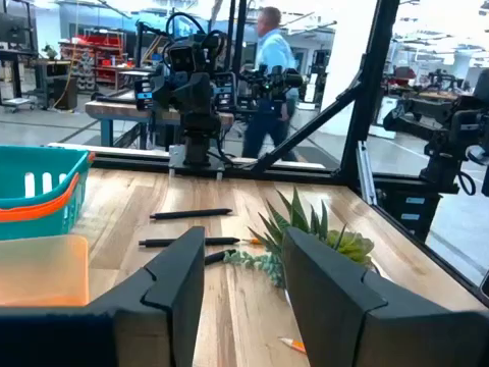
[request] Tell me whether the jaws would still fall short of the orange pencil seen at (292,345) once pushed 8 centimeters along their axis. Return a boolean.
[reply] True
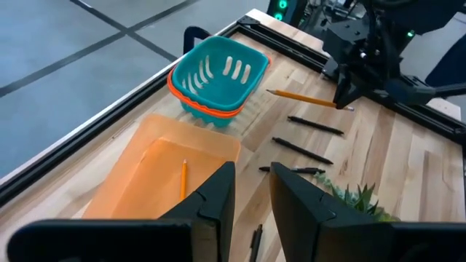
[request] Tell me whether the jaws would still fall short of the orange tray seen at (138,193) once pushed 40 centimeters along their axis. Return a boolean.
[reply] False
